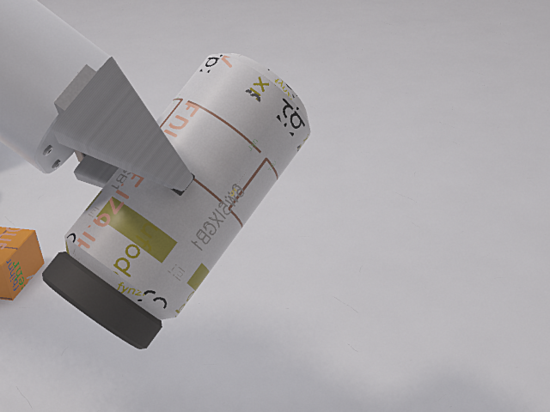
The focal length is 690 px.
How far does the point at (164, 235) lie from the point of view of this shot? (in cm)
28.2 cm
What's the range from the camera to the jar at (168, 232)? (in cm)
28.2 cm
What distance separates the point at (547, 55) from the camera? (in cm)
95.4 cm
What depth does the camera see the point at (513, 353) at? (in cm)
47.8 cm
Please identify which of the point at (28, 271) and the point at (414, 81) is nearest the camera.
the point at (28, 271)
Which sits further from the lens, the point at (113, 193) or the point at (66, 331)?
the point at (66, 331)
